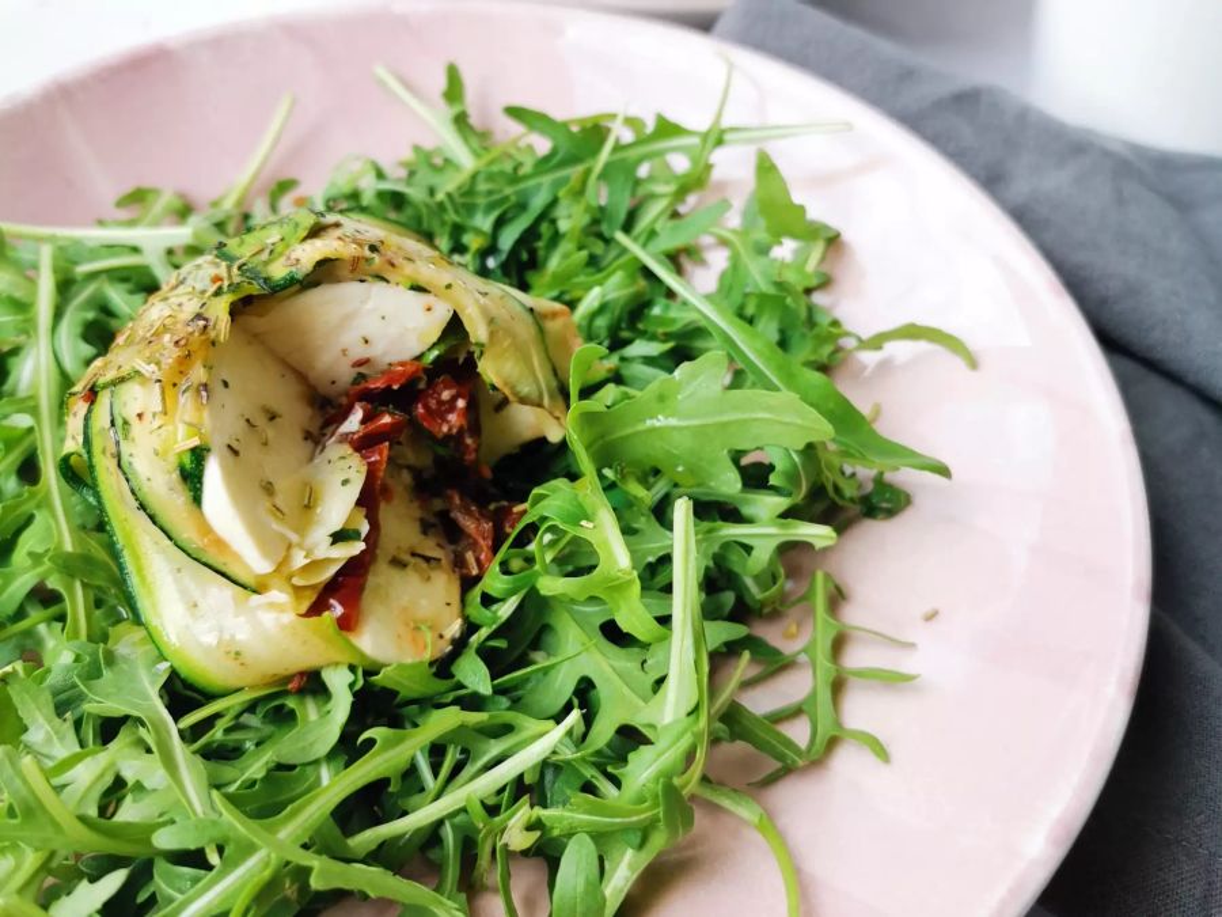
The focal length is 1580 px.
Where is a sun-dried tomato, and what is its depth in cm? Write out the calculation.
Position in the image: (360, 564)
Opposite edges: (337, 624), (384, 442)
Size in the image = sqrt((384 - 337)^2 + (624 - 442)^2) = 188 px
Physical size ≈ 3.2 cm
Depth = focal length * physical size / size in the image = 1580 * 3.2 / 188 = 26.9 cm
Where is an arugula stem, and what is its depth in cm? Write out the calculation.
Position in the image: (48, 439)
Opposite edges: (40, 246), (72, 637)
Size in the image = sqrt((72 - 40)^2 + (637 - 246)^2) = 392 px
Physical size ≈ 7.6 cm
Depth = focal length * physical size / size in the image = 1580 * 7.6 / 392 = 30.6 cm
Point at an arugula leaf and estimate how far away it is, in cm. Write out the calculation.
Position in the image: (792, 376)
Opposite edges: (618, 241), (949, 474)
Size in the image = sqrt((949 - 618)^2 + (474 - 241)^2) = 405 px
Physical size ≈ 7.3 cm
Depth = focal length * physical size / size in the image = 1580 * 7.3 / 405 = 28.5 cm
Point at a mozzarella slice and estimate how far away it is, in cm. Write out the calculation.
Position in the image: (254, 447)
Opposite edges: (254, 338), (257, 572)
Size in the image = sqrt((257 - 254)^2 + (572 - 338)^2) = 234 px
Physical size ≈ 4.0 cm
Depth = focal length * physical size / size in the image = 1580 * 4.0 / 234 = 27.0 cm
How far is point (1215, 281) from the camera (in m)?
0.363
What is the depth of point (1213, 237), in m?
0.377
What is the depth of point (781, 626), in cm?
28.8
